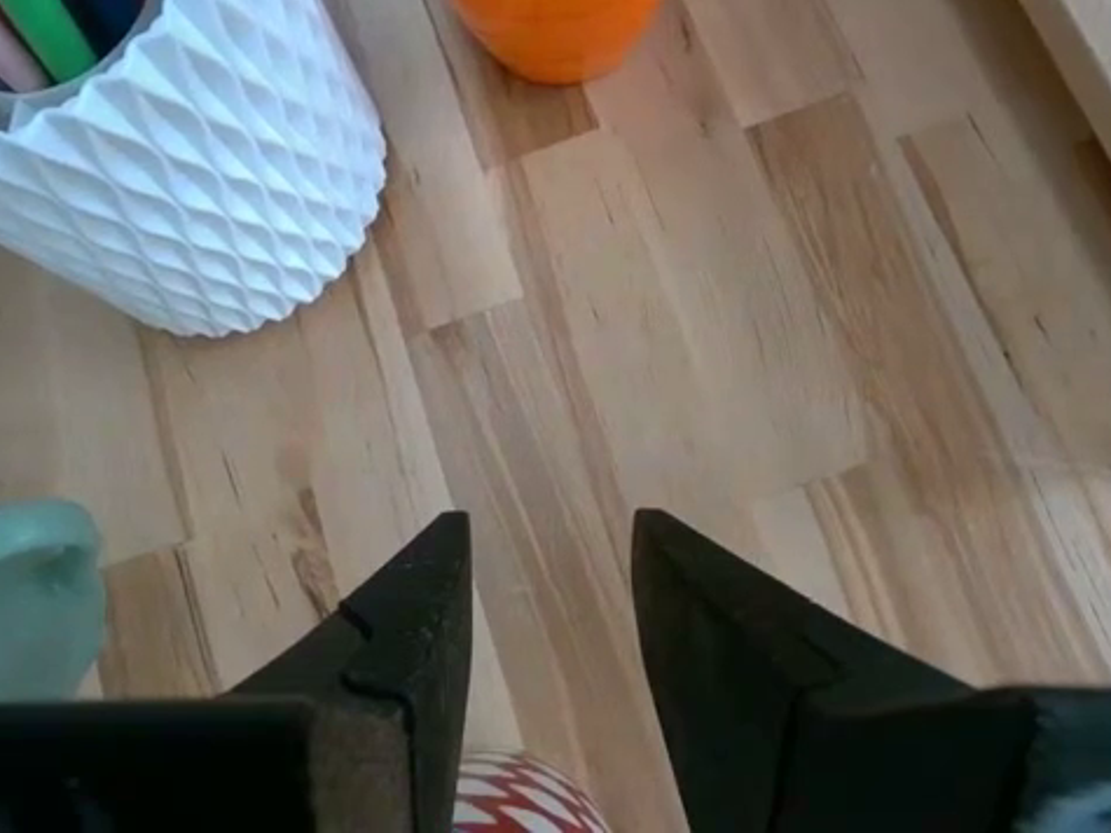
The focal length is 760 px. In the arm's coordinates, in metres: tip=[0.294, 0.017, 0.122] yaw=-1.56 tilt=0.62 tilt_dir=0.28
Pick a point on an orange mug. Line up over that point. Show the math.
Orange mug: at (557, 33)
Where the gripper would land: (600, 573)
Gap right in the image ≈ -0.007 m
Gap up in the image ≈ 0.163 m
Image right, in the arm's axes = (cos(yaw), sin(yaw)) = (cos(-1.56), sin(-1.56)) = (0.011, -1.000)
Image up, in the arm's axes = (-sin(yaw), cos(yaw)) = (1.000, 0.011)
Move = gap right · image right + gap up · image up = -0.007 · (0.011, -1.000) + 0.163 · (1.000, 0.011) = (0.163, 0.009) m
New position = tip + move = (0.294, 0.017) + (0.163, 0.009) = (0.457, 0.026) m
Distance to move = √(0.163² + 0.009²) = 0.163 m
Lined up to begin with (within 0.02 m)? 0.163 ≥ 0.02, so no
